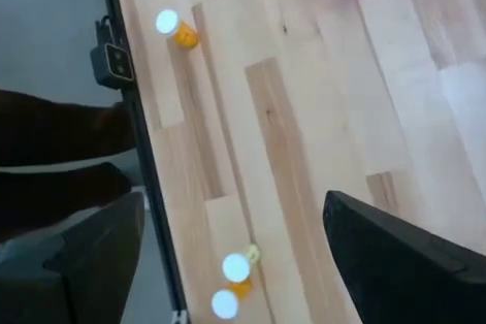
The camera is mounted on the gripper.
Q: tell me up or down in the wrist image to point at the white cap seen at [224, 300]
Answer in JSON.
A: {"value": "down"}
Q: In the direction the gripper is pointing, how far off is the white cap seen at [224, 300] (centimeters)? A rough figure will do. Answer in JSON.
A: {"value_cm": 15}
